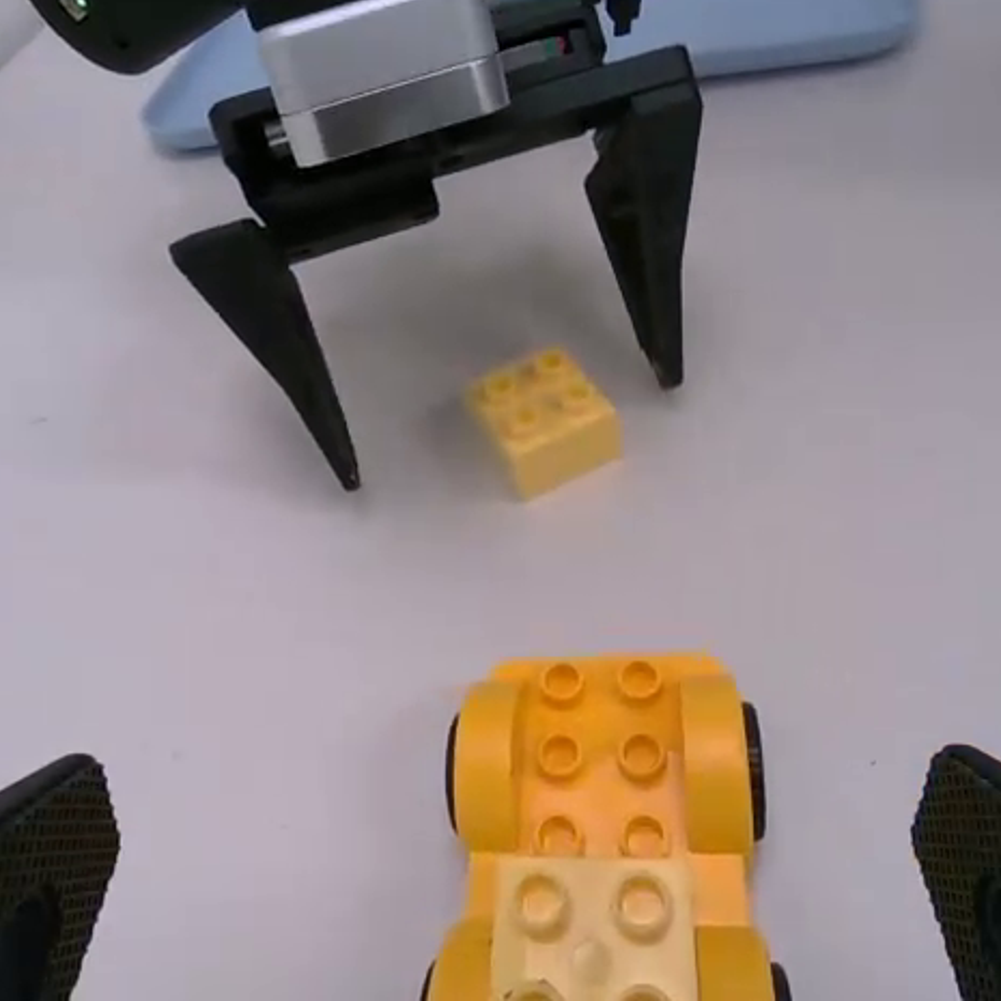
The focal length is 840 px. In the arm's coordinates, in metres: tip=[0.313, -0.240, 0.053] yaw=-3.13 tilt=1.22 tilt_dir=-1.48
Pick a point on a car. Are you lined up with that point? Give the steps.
Car: at (608, 760)
Spot straight below the gripper: (593, 927)
Offset right in the image: about 0.002 m
Offset up in the image: about 0.035 m
Image right, in the arm's axes = (cos(yaw), sin(yaw)) = (cos(-3.13), sin(-3.13)) = (-1.000, -0.012)
Image up, in the arm's axes = (-sin(yaw), cos(yaw)) = (0.012, -1.000)
Move = offset right * image right + offset up * image up = 0.002 * (-1.000, -0.012) + 0.035 * (0.012, -1.000) = (-0.002, -0.035) m
New position = tip + move = (0.313, -0.240) + (-0.002, -0.035) = (0.311, -0.275) m
Distance to move = sqrt((-0.002)^2 + (-0.035)^2) = 0.035 m
Lined up (within 0.02 m)? 0.035 >= 0.02, so no
